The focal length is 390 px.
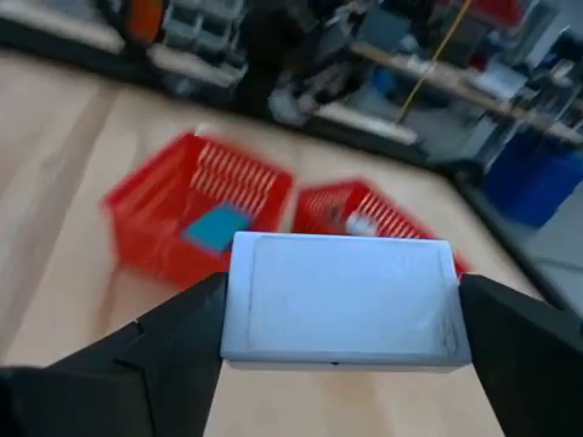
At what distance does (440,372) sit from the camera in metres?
0.101

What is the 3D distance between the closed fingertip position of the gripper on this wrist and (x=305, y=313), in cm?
1.5

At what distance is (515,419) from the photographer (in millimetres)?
78

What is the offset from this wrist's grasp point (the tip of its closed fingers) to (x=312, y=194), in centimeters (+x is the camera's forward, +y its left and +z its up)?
(26.8, -0.7, 4.2)

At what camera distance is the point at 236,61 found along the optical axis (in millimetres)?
552

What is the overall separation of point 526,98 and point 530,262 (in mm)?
2523

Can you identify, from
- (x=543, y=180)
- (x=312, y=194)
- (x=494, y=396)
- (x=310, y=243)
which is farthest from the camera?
(x=543, y=180)

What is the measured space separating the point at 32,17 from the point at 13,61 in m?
0.125

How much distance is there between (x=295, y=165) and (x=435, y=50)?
2443mm

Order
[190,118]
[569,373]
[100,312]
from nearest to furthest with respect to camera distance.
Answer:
[569,373] < [100,312] < [190,118]

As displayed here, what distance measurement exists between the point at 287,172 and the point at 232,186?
0.186 ft

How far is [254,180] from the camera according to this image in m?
0.385

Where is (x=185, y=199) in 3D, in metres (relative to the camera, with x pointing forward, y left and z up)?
(0.378, 0.101, 0.018)

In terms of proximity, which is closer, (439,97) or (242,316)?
(242,316)

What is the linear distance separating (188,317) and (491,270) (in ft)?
1.655

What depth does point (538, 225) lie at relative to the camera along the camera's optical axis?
3.089m

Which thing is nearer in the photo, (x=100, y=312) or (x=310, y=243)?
(x=310, y=243)

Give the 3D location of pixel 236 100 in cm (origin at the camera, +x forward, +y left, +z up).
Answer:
(56.5, 7.8, 16.9)

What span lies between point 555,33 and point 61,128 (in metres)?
5.541

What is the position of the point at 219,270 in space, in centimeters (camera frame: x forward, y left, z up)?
(26.5, 4.8, -3.5)

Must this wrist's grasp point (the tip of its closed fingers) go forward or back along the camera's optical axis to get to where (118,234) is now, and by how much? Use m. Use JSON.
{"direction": "forward", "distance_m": 0.158}

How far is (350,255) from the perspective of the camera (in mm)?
105

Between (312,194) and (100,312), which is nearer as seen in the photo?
(100,312)

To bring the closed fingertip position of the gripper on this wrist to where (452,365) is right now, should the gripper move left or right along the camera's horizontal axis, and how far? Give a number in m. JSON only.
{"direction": "right", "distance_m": 0.026}

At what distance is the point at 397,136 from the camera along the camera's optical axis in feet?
2.432

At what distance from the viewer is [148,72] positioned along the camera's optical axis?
517 millimetres

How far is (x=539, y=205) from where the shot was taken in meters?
2.950
